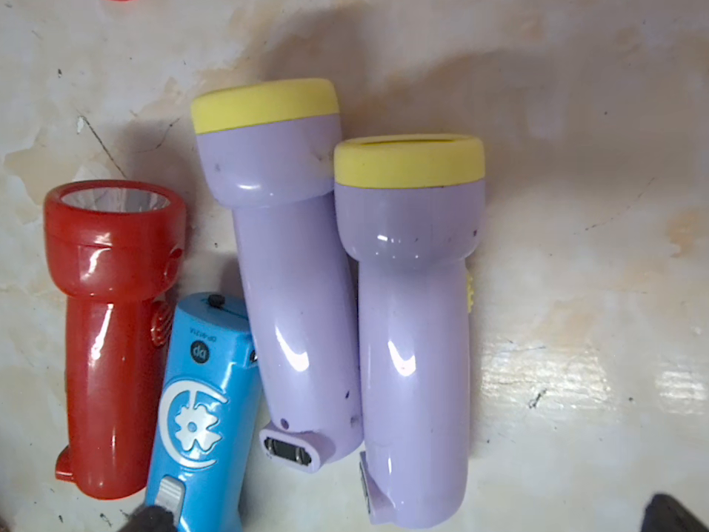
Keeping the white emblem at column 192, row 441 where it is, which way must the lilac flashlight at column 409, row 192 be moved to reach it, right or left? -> Left
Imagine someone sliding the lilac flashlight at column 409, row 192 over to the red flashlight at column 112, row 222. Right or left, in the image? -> Left
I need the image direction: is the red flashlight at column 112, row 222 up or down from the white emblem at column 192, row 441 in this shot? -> Up
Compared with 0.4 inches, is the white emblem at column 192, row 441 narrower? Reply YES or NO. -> NO
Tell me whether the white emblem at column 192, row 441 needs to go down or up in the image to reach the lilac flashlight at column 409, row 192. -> Up
